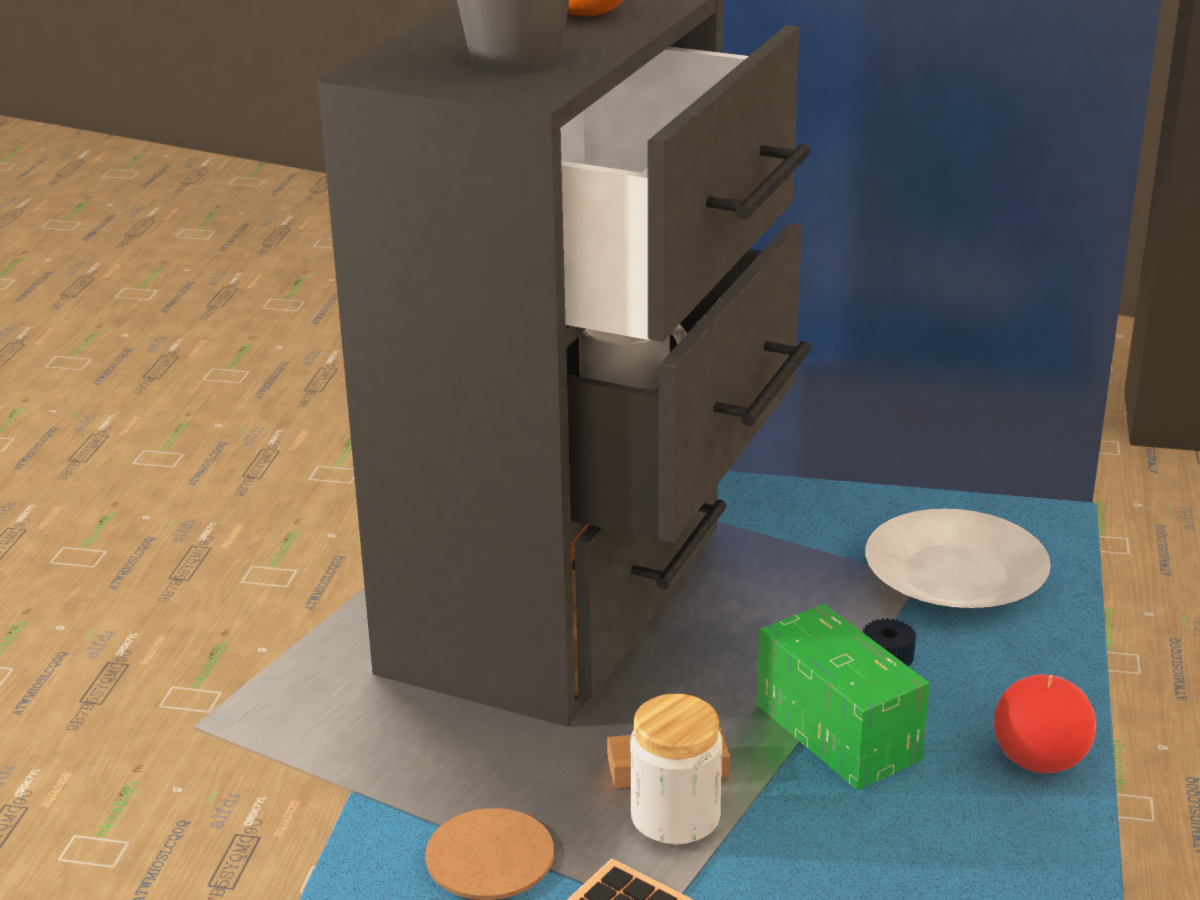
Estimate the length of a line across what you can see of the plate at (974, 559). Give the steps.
True size ≈ 15.9 cm
Edge pixels: (866, 546), (1049, 569)
Apparent size = √((1049 − 866)² + (569 − 546)²) = 184 px
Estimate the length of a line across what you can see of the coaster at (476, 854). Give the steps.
True size ≈ 9.1 cm
Edge pixels: (426, 854), (553, 854)
Apparent size = 553 − 426 = 127 px
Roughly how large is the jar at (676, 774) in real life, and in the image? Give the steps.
True size ≈ 10.6 cm
Edge pixels: (676, 694), (676, 843)
Apparent size = 843 − 694 = 149 px
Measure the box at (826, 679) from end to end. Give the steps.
True size ≈ 15.6 cm
Edge pixels: (764, 627), (921, 760)
Apparent size = √((921 − 764)² + (760 − 627)²) = 206 px
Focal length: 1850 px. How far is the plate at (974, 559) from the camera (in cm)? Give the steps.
Depth = focal length × true size ÷ apparent size = 1850 × 15.9 ÷ 184 = 159.9 cm
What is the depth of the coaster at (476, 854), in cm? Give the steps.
Depth = focal length × true size ÷ apparent size = 1850 × 9.1 ÷ 127 = 132.6 cm
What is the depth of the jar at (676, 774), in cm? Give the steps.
Depth = focal length × true size ÷ apparent size = 1850 × 10.6 ÷ 149 = 131.6 cm
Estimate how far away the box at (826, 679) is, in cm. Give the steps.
Depth = focal length × true size ÷ apparent size = 1850 × 15.6 ÷ 206 = 140.1 cm
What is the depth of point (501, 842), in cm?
133.5
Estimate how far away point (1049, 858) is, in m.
1.322
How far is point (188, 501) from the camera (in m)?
3.615
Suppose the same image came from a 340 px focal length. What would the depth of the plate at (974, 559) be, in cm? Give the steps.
Depth = focal length × true size ÷ apparent size = 340 × 15.9 ÷ 184 = 29.4 cm
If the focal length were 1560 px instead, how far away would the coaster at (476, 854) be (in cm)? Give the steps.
Depth = focal length × true size ÷ apparent size = 1560 × 9.1 ÷ 127 = 111.8 cm
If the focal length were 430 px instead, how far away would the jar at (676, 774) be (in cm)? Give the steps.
Depth = focal length × true size ÷ apparent size = 430 × 10.6 ÷ 149 = 30.6 cm
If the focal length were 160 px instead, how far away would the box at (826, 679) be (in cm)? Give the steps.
Depth = focal length × true size ÷ apparent size = 160 × 15.6 ÷ 206 = 12.1 cm
